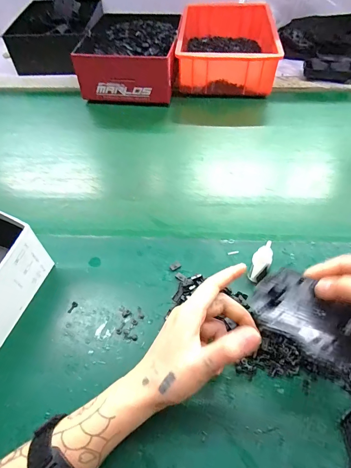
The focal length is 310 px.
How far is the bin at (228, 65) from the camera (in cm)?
69.7
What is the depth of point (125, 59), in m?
0.636
